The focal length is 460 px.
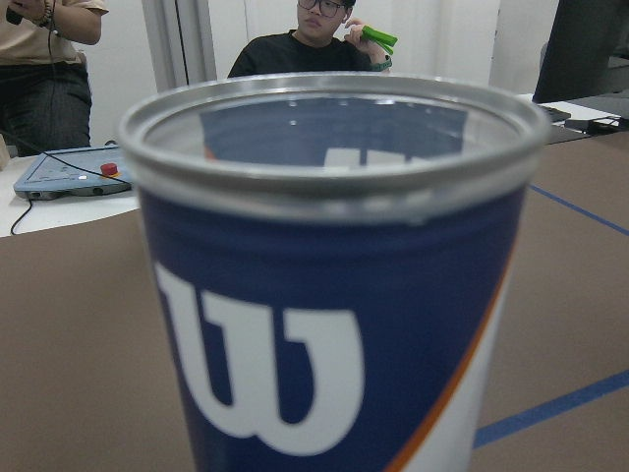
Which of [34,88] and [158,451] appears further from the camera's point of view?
[34,88]

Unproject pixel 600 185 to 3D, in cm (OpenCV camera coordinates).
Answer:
(36.5, -6.7, 58.0)

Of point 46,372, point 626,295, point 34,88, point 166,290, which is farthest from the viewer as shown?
point 34,88

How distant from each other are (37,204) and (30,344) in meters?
0.58

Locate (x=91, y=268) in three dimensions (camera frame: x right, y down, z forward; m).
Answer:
(-0.213, 0.030, 0.435)

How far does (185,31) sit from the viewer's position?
0.44m

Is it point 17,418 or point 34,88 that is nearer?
point 17,418

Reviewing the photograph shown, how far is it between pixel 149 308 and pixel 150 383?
86 mm

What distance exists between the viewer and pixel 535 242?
461mm

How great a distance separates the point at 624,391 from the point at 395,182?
274mm

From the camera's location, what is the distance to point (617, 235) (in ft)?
1.54

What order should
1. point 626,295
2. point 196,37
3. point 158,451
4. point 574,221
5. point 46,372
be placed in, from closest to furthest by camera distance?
point 158,451 → point 46,372 → point 626,295 → point 196,37 → point 574,221

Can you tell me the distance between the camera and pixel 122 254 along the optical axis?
45.7 centimetres

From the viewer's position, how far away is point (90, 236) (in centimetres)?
49.3

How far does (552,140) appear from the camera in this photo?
2.743 ft

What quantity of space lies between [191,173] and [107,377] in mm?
261

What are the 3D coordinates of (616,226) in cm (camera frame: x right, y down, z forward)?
(32.2, -1.2, 48.5)

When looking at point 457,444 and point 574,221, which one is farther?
point 574,221

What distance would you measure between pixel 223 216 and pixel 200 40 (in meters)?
0.41

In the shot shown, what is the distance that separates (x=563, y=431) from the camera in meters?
0.27

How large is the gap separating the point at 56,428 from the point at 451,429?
0.25m

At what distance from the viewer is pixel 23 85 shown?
4.067 feet

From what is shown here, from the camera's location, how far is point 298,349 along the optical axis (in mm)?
143
